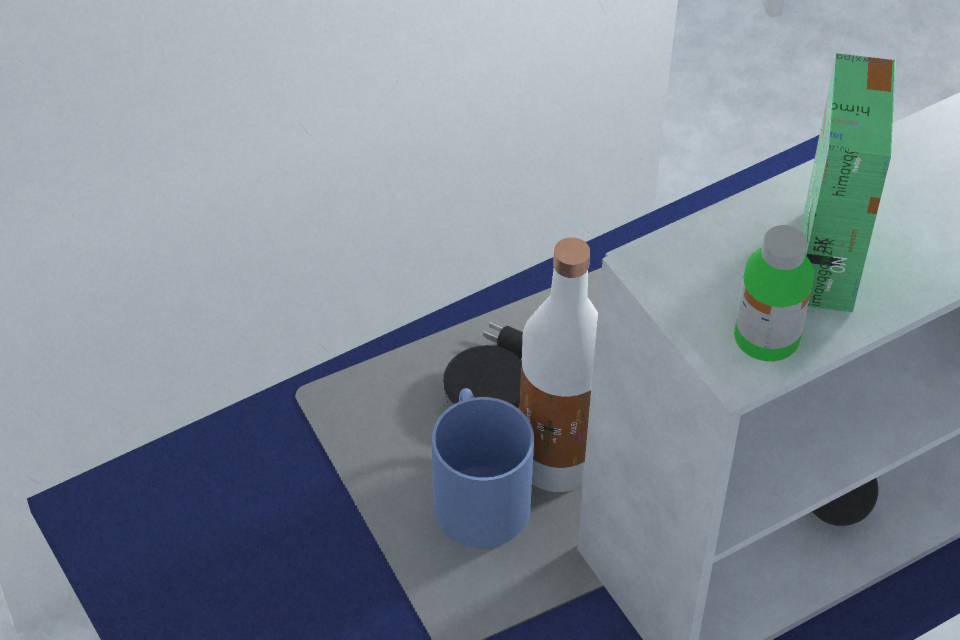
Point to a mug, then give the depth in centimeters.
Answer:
(482, 452), 186.8 centimeters

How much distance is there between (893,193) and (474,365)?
50.7cm

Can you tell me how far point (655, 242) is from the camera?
1527 millimetres

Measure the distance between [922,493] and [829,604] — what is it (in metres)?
0.154

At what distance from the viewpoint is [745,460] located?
5.393ft

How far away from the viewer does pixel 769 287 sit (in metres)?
1.399

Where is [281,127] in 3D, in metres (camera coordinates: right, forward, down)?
(-0.213, 2.155, -0.207)

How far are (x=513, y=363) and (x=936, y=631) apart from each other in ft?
3.025

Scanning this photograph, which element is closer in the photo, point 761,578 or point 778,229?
point 778,229

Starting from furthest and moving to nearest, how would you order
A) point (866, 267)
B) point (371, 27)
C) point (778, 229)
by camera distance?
point (371, 27) → point (866, 267) → point (778, 229)

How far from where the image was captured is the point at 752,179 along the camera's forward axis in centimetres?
212.8

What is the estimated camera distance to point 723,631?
1771 mm

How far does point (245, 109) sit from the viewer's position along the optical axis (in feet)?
6.906

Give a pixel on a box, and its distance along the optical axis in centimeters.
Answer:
[848,177], 137.6 centimeters

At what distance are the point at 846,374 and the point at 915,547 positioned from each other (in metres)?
0.223

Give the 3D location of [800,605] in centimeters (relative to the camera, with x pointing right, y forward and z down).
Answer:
(28.5, 178.8, 25.4)

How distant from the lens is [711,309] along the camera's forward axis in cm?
148.6

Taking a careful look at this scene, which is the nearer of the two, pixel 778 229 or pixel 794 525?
pixel 778 229

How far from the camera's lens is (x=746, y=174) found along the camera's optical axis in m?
2.133
